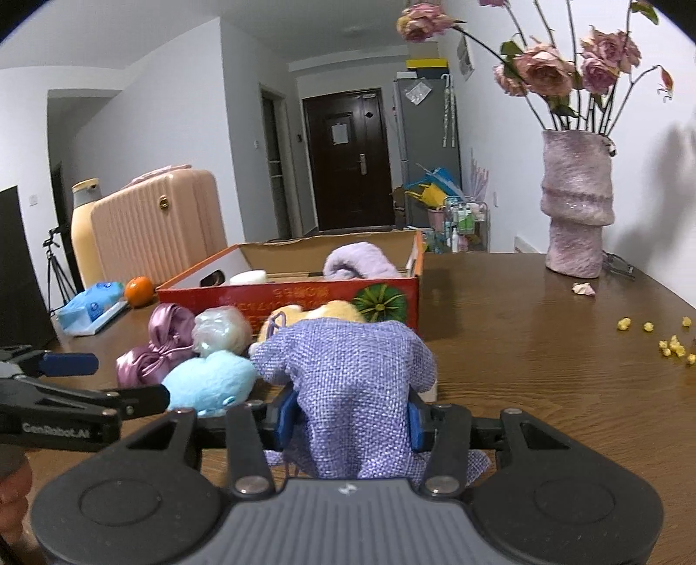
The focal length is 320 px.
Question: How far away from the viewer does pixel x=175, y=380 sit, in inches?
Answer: 9.6 in

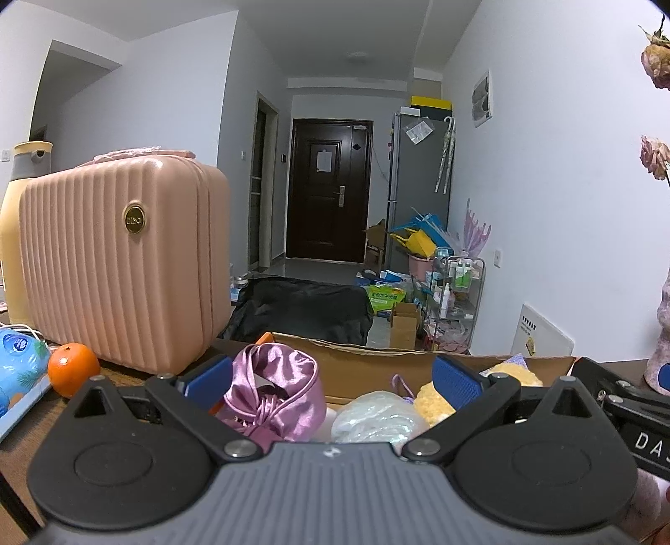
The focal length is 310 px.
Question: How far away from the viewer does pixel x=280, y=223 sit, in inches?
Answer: 173.1 in

